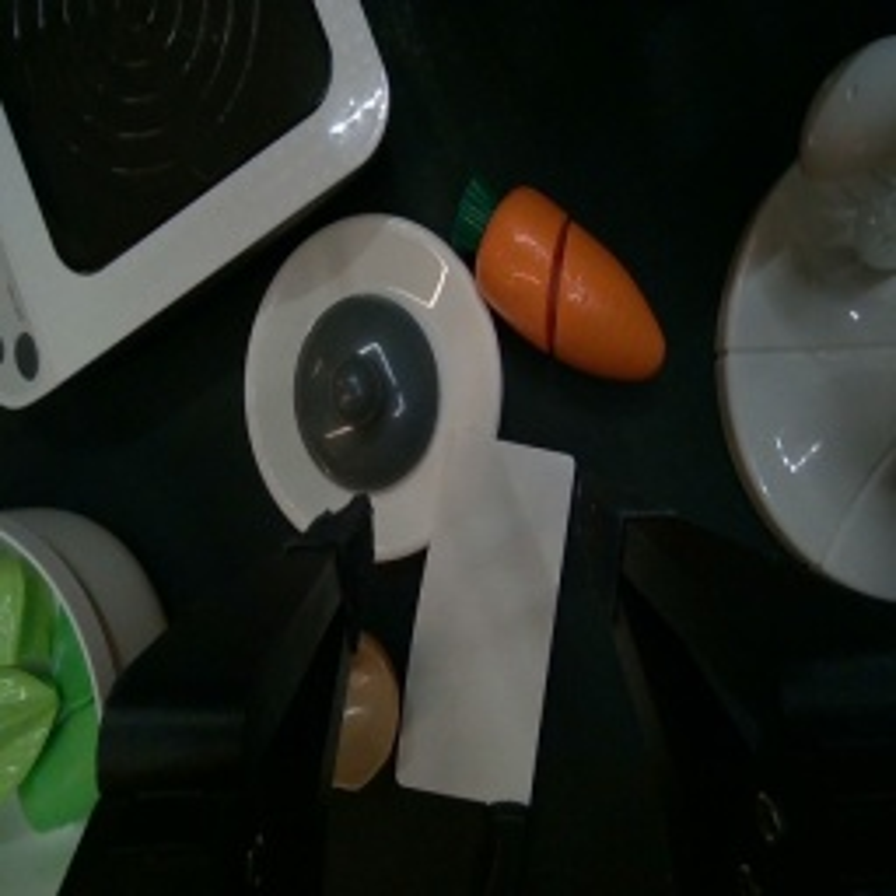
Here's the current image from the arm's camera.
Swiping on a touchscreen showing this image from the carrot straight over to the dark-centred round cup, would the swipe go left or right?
left

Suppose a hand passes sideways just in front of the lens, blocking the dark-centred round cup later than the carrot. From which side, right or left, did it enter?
right

